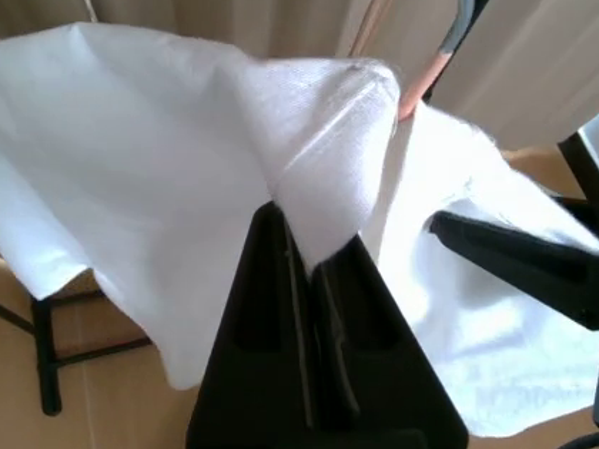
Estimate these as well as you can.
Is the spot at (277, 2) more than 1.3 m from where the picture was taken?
No
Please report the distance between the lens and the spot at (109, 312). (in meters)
Around 1.245 m
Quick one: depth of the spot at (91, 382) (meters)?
Around 1.170 m
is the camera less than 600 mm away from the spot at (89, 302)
No
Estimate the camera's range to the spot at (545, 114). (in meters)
Around 1.198 m
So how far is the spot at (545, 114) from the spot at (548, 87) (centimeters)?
Around 13.5 cm
